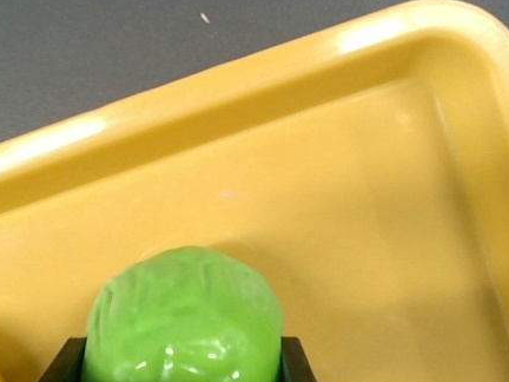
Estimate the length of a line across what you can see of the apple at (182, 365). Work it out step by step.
Actual size ≈ 5.8 cm
Edge pixels: (82, 363), (279, 368)
Size in the image = √((279 − 82)² + (368 − 363)²) = 197 px
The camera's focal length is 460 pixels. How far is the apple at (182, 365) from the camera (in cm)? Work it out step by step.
Distance from the camera = focal length × actual size ÷ size in the image = 460 × 5.8 ÷ 197 = 13.5 cm
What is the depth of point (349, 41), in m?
0.173
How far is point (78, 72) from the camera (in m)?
0.206
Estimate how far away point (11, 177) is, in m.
0.187
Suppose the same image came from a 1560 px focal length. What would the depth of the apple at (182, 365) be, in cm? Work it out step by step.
Distance from the camera = focal length × actual size ÷ size in the image = 1560 × 5.8 ÷ 197 = 45.9 cm
